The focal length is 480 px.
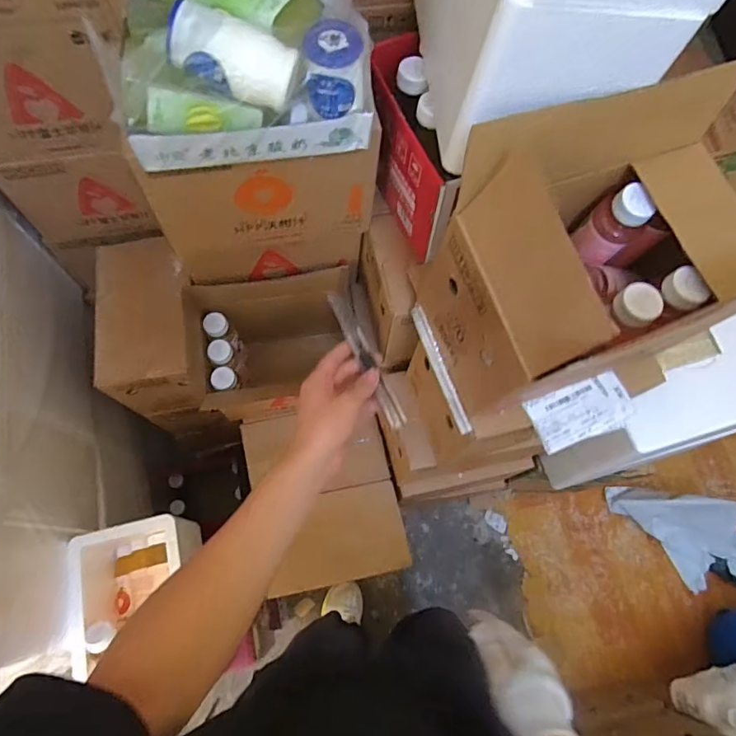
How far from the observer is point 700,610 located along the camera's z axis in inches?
51.72

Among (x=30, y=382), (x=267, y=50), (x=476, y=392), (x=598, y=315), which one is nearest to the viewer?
(x=598, y=315)

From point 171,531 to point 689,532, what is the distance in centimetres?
136.7

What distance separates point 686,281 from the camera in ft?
1.54

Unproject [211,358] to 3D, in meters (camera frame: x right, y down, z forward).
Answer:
(-0.266, -0.016, 0.817)

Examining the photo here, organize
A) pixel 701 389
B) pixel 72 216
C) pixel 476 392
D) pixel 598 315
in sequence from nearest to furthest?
1. pixel 598 315
2. pixel 476 392
3. pixel 72 216
4. pixel 701 389

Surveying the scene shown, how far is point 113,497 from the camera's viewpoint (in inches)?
35.70

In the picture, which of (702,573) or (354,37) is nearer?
(354,37)

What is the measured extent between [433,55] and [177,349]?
55.8cm

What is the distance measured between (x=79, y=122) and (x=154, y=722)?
0.72m

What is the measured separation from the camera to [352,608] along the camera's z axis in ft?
4.18

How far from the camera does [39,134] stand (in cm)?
67.2

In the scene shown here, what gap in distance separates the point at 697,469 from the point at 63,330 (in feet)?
5.65

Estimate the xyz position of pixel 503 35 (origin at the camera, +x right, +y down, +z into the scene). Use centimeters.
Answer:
(10.2, -25.1, 37.5)

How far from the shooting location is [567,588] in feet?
4.49

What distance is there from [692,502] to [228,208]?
1.40 metres

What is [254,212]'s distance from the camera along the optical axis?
2.004 feet

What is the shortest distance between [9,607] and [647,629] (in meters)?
1.47

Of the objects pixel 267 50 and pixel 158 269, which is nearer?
pixel 267 50

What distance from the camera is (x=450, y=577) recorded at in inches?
53.33

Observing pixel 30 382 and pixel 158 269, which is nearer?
pixel 30 382

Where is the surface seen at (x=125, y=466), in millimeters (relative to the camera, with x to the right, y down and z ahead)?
(-513, 208, 1008)

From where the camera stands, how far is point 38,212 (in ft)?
2.62
